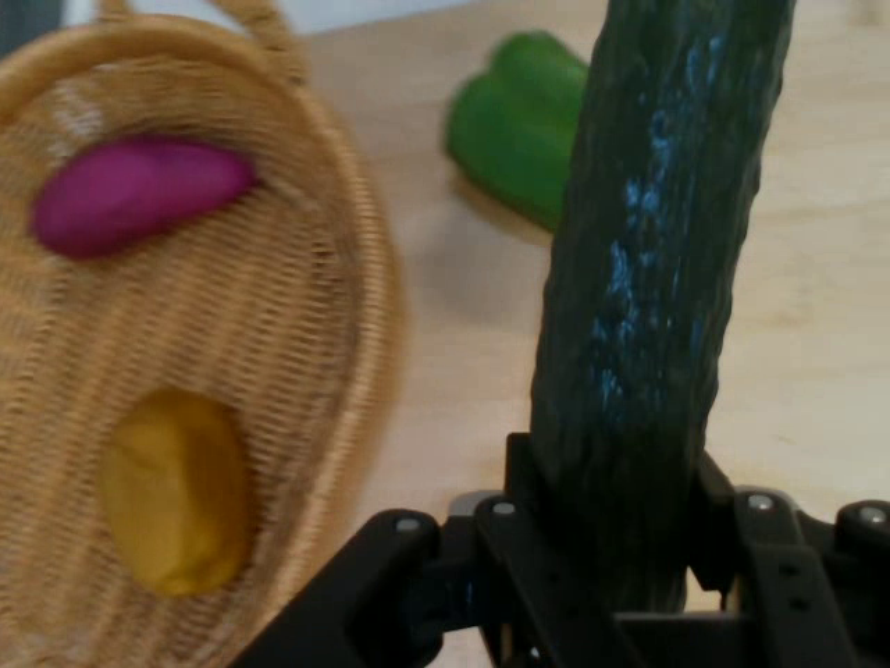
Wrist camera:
measured distance the yellow-brown potato at column 174, row 487 to the basket at column 335, row 279: 12.0 cm
the magenta sweet potato at column 136, row 192 aperture needed: 4.6 cm
camera-nearest of the yellow-brown potato at column 174, row 487 and the cucumber at column 654, row 292: the cucumber
the magenta sweet potato at column 136, row 192 overall length: 9.8 cm
real length of the yellow-brown potato at column 174, row 487: 9.8 cm
